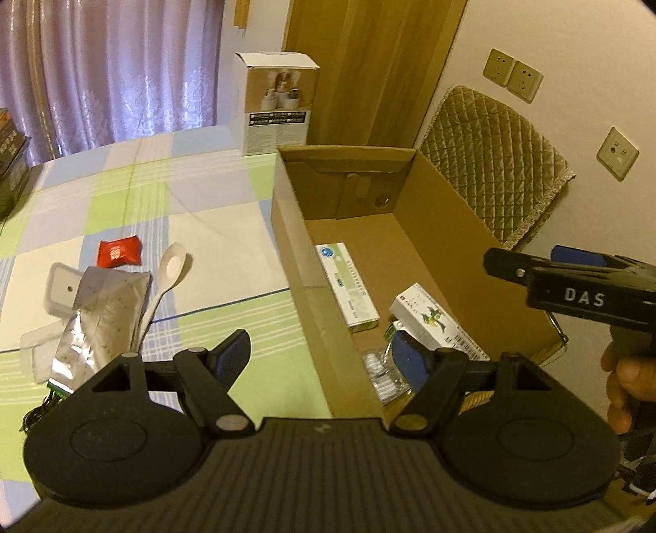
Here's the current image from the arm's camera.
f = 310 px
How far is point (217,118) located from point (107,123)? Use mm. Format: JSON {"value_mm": 576}
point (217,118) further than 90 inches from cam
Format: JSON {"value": false}
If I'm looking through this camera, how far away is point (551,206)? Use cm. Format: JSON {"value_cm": 58.0}
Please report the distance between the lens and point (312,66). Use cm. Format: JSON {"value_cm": 46.9}
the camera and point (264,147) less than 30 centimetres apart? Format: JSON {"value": false}
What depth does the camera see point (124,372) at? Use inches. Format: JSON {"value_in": 3.1}
